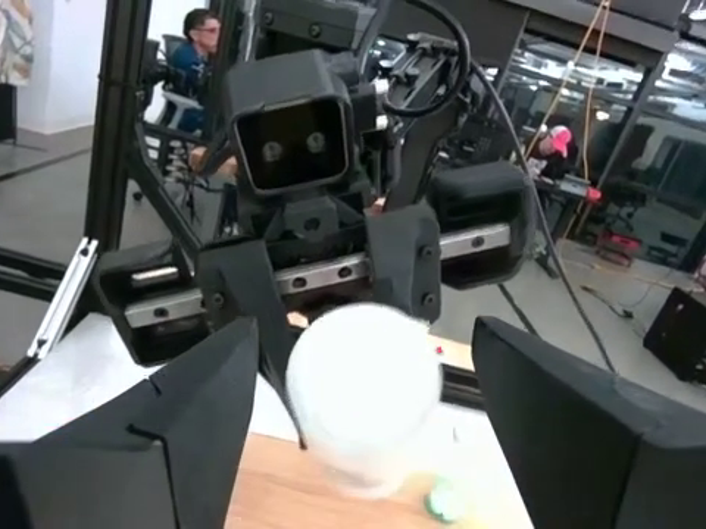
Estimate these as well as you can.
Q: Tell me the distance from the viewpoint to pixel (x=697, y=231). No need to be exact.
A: 4994 millimeters
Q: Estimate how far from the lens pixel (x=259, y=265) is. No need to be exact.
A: 172 millimeters
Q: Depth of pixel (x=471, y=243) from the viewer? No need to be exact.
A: 210 millimeters
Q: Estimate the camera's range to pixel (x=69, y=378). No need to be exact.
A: 505 millimeters
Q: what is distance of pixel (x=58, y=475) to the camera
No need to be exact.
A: 39 millimeters
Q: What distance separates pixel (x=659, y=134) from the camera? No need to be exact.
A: 4774 millimeters
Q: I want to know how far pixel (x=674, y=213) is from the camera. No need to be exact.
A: 4970 millimeters
